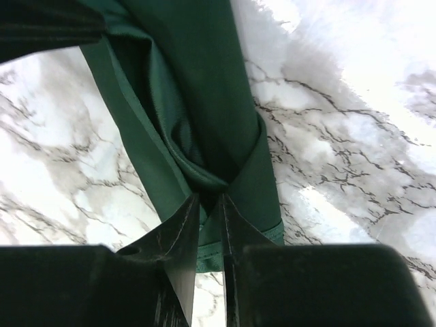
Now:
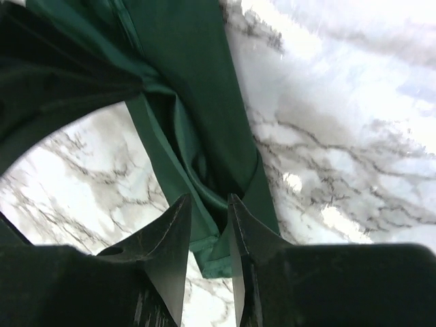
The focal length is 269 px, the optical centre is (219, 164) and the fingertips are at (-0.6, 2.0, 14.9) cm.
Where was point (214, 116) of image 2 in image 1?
[202, 71]
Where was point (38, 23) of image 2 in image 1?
out of view
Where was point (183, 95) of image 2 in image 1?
[161, 40]
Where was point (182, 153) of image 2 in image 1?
[161, 121]
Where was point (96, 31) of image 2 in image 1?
out of view
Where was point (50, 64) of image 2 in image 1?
out of view
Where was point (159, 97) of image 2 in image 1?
[128, 42]
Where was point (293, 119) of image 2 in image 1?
[305, 76]
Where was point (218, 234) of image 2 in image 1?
[207, 221]
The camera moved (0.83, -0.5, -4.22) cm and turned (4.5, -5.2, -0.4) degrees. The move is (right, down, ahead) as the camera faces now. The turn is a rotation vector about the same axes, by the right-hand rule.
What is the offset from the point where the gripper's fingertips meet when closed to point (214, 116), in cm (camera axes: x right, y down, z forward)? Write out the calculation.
Match in image 1: (202, 71)
Lens distortion: small
Corrected for the turn = (202, 71) rotated by (-4.5, 5.2, 0.4) degrees = (227, 94)
Disparity in y = 94 − 116 = -22 px
Pixels from centre = 94 − 164 = -70 px
Depth = (focal length × move down − pixels from centre × move ahead) ÷ disparity = (269 × (-0.5) − (-70) × (-4.22)) ÷ (-22) = (-134.5 − 295.4) ÷ (-22) = -429.9 ÷ (-22) = 19.5 cm
Right of the camera = (x − centre x) × depth ÷ focal length = (214 − 219) × 19.5 ÷ 269 = -0.4 cm
Down from the camera = (y − centre y) × depth ÷ focal length = (116 − 164) × 19.5 ÷ 269 = -3.5 cm
Offset = (right, down, depth) − fingertips = (-0.4, -3.5, 19.5) − (-0.6, 2.0, 14.9) = (0.2, -5.5, 4.6) cm
Would the fingertips close on that exact spot? no
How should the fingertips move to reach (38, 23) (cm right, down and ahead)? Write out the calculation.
Match in image 1: out of view, so can't triangulate
Estimated depth ≈ 14.3 cm
Right of the camera ≈ -9.8 cm
Down from the camera ≈ -7.6 cm
Offset = (right, down, depth) − fingertips = (-9.8, -7.6, 14.3) − (-0.6, 2.0, 14.9) = (-9.2, -9.6, -0.6) cm
Would the fingertips close on that exact spot? no
